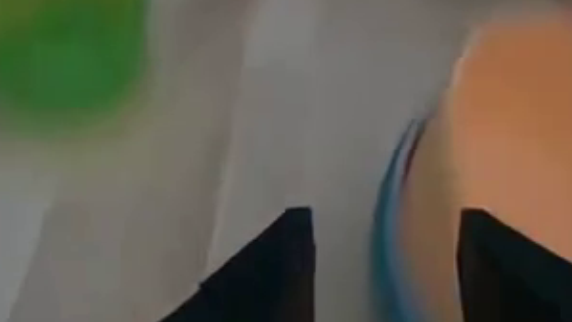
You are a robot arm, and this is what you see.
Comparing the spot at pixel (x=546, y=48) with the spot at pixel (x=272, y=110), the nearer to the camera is the spot at pixel (x=546, y=48).
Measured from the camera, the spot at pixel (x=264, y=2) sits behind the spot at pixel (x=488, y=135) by 18.6cm.
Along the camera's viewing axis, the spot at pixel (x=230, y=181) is 34.7cm out.
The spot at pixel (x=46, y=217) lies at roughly 33.1cm from the camera.
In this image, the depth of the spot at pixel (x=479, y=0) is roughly 43.7cm.
